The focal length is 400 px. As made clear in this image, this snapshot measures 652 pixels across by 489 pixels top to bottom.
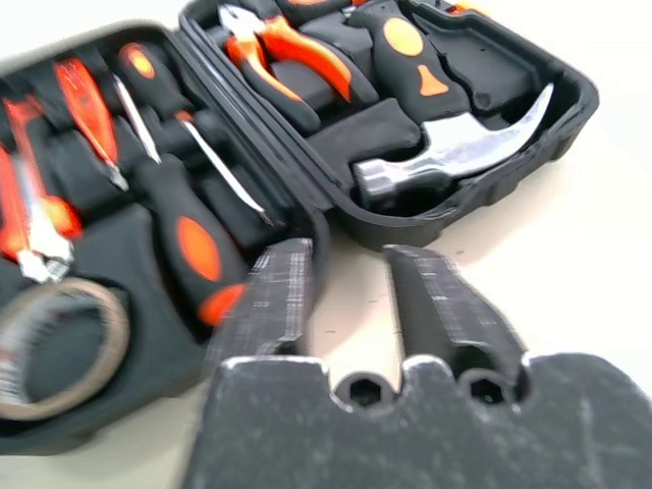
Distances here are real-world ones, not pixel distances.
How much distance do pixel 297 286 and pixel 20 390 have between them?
12.4 centimetres

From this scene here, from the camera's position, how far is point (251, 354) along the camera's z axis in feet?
0.227

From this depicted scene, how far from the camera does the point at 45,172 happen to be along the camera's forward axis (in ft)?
0.670

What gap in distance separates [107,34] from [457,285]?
295 mm

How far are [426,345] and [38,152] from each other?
227 millimetres

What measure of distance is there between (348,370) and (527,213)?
0.107 meters

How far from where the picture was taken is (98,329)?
0.154 m

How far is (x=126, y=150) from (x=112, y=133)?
0.021 m

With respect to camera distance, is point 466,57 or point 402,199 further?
point 466,57

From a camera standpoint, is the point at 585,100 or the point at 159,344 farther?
the point at 585,100

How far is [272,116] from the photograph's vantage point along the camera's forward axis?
0.201 metres

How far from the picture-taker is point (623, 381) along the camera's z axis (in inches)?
2.28

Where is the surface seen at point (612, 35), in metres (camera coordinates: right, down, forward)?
(0.181, -0.129, 0.254)

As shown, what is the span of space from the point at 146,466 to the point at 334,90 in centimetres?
19.2

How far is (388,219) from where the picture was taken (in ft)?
0.513

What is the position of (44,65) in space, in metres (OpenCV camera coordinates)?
(-0.181, -0.113, 0.260)

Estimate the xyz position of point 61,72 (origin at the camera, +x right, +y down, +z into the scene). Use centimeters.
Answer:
(-16.5, -10.5, 25.2)

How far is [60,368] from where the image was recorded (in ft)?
0.482

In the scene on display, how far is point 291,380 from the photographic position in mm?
58

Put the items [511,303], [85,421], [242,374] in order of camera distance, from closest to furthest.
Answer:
[242,374] → [85,421] → [511,303]

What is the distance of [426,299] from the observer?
0.083 metres

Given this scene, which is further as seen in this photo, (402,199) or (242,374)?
(402,199)

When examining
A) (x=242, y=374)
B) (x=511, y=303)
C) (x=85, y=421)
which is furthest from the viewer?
(x=511, y=303)
